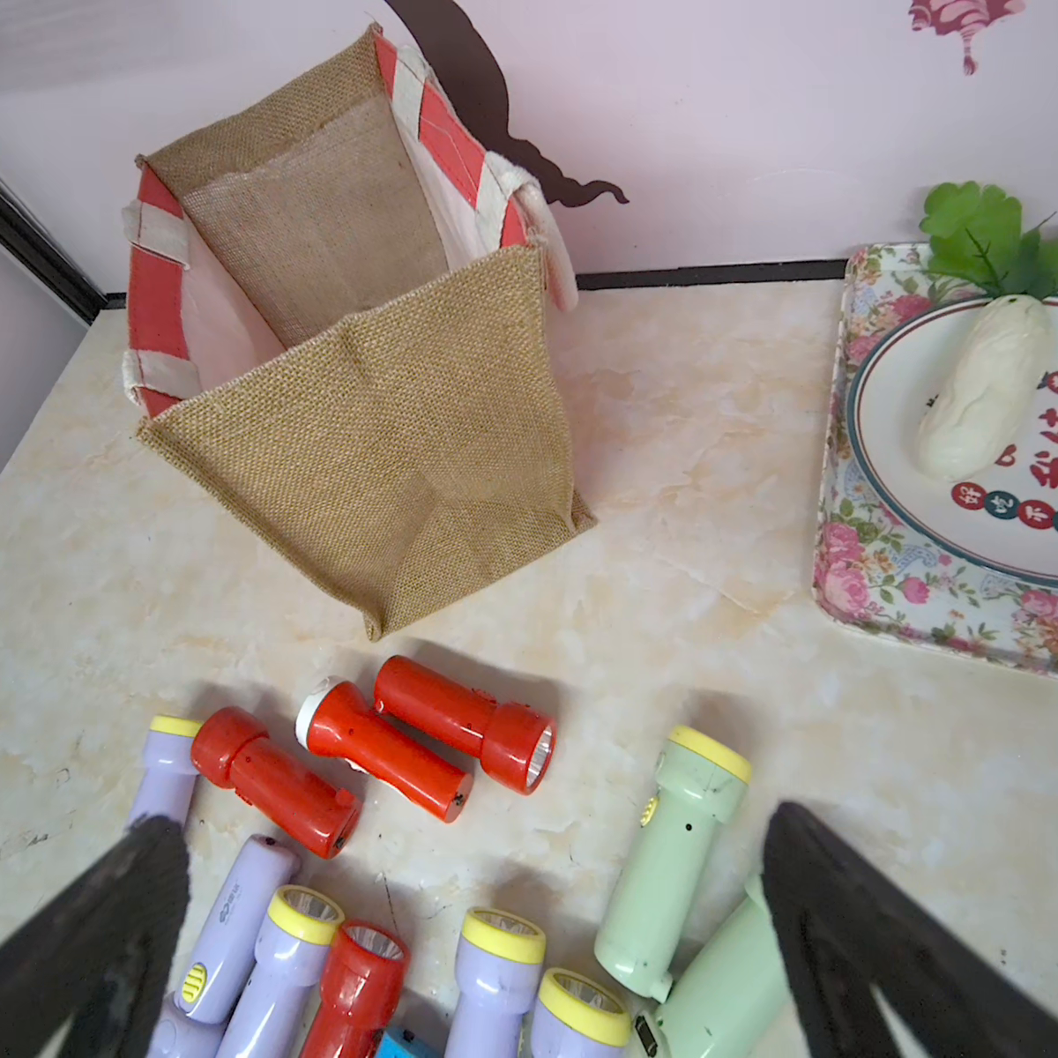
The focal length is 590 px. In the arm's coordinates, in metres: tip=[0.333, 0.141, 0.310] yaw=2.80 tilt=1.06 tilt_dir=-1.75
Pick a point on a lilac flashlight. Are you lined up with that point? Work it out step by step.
Lilac flashlight: at (498, 957)
Going straight down, the gripper lands at: (619, 896)
Offset right in the picture ≈ -0.063 m
Offset up in the picture ≈ -0.026 m
Picture right, in the arm's axes = (cos(yaw), sin(yaw)) = (cos(2.80), sin(2.80)) = (-0.942, 0.335)
Picture up, in the arm's axes = (-sin(yaw), cos(yaw)) = (-0.335, -0.942)
Move = offset right × picture right + offset up × picture up = -0.063 × (-0.942, 0.335) + (-0.026) × (-0.335, -0.942) = (0.068, 0.003) m
New position = tip + move = (0.333, 0.141) + (0.068, 0.003) = (0.401, 0.144) m
Distance to move = √(0.068² + 0.003²) = 0.068 m
Lined up (within 0.02 m)? 0.068 ≥ 0.02, so no
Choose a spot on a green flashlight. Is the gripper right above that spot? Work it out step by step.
Green flashlight: at (704, 777)
Going straight down, the gripper lands at: (619, 896)
Offset right in the picture ≈ 0.052 m
Offset up in the picture ≈ 0.050 m
Picture right, in the arm's axes = (cos(yaw), sin(yaw)) = (cos(2.80), sin(2.80)) = (-0.942, 0.335)
Picture up, in the arm's axes = (-sin(yaw), cos(yaw)) = (-0.335, -0.942)
Move = offset right × picture right + offset up × picture up = 0.052 × (-0.942, 0.335) + 0.050 × (-0.335, -0.942) = (-0.066, -0.030) m
New position = tip + move = (0.333, 0.141) + (-0.066, -0.030) = (0.267, 0.111) m
Distance to move = √((-0.066)² + (-0.030)²) = 0.072 m
Lined up (within 0.02 m)? 0.072 ≥ 0.02, so no
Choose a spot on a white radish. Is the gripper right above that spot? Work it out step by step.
White radish: at (968, 428)
Going straight down, the gripper lands at: (619, 896)
Offset right in the picture ≈ 0.235 m
Offset up in the picture ≈ 0.223 m
Picture right, in the arm's axes = (cos(yaw), sin(yaw)) = (cos(2.80), sin(2.80)) = (-0.942, 0.335)
Picture up, in the arm's axes = (-sin(yaw), cos(yaw)) = (-0.335, -0.942)
Move = offset right × picture right + offset up × picture up = 0.235 × (-0.942, 0.335) + 0.223 × (-0.335, -0.942) = (-0.296, -0.131) m
New position = tip + move = (0.333, 0.141) + (-0.296, -0.131) = (0.037, 0.010) m
Distance to move = √((-0.296)² + (-0.131)²) = 0.324 m
Lined up (within 0.02 m)? 0.324 ≥ 0.02, so no
